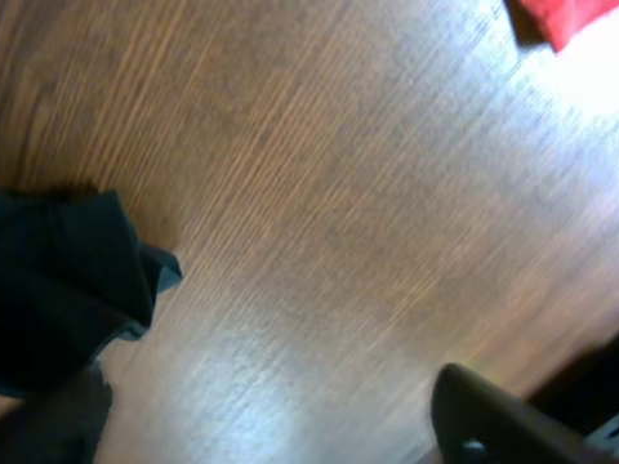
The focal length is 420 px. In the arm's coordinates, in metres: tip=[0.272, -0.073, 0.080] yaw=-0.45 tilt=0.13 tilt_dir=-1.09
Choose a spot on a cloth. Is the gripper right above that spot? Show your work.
Cloth: pixel (10, 281)
Where the gripper would land: (247, 209)
Offset right in the picture ≈ -0.071 m
Offset up in the picture ≈ 0.005 m (measured in the arm's xy plane; from this camera angle, the point appears below the landing spot)
Picture right, in the arm's axes = (cos(yaw), sin(yaw)) = (cos(-0.45), sin(-0.45)) = (0.900, -0.435)
Picture up, in the arm's axes = (-sin(yaw), cos(yaw)) = (0.435, 0.900)
Move = offset right × picture right + offset up × picture up = -0.071 × (0.900, -0.435) + 0.005 × (0.435, 0.900) = (-0.062, 0.035) m
Target = tip + move = (0.272, -0.073) + (-0.062, 0.035) = (0.210, -0.038) m
Length of the move = √((-0.062)² + 0.035²) = 0.071 m
Lined up (within 0.02 m)? 0.071 ≥ 0.02, so no
